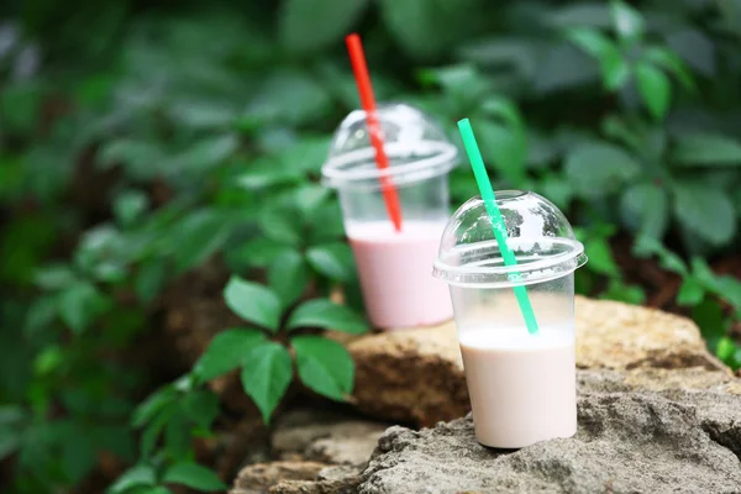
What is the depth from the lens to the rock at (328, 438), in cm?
223.8
